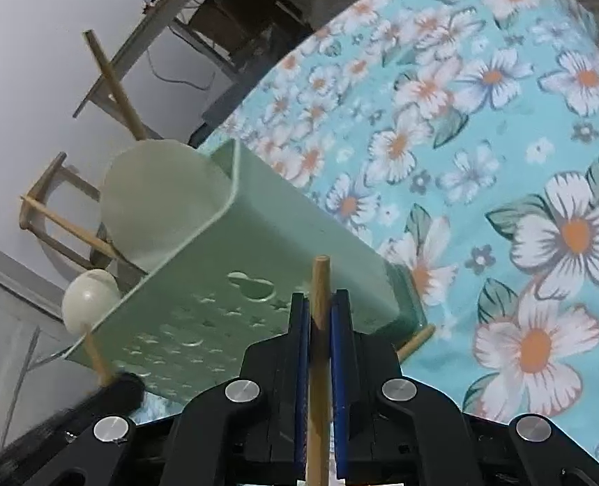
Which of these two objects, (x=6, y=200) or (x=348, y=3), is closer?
(x=348, y=3)

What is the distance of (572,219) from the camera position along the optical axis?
0.19 m

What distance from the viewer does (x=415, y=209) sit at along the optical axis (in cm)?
28.0

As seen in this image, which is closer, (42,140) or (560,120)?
(560,120)

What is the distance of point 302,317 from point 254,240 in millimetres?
69

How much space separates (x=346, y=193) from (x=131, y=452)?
29.5 centimetres

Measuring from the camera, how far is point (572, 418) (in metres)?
0.15

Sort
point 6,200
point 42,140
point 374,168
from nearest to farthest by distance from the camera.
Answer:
point 374,168 < point 6,200 < point 42,140

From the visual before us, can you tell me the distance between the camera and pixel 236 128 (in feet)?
1.99

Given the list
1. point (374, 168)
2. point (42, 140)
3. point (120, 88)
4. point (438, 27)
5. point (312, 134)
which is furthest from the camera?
point (42, 140)

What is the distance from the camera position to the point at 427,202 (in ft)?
0.91

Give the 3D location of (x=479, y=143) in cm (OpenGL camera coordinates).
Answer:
(11.7, 6.4, -25.7)

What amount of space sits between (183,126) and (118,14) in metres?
0.75

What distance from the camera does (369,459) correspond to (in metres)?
0.07

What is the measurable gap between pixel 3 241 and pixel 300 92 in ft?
4.30

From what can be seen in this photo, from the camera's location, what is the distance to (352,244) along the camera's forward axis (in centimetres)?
23.5

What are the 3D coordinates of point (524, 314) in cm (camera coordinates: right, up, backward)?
(11.0, -3.7, -18.9)

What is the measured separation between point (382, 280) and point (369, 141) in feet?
0.51

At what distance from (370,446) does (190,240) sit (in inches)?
4.80

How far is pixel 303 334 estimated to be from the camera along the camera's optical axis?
0.11 m

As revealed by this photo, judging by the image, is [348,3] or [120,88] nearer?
[120,88]

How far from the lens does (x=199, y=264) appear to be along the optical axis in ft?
0.60

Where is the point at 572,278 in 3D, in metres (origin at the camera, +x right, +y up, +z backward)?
(0.129, -0.020, -0.174)
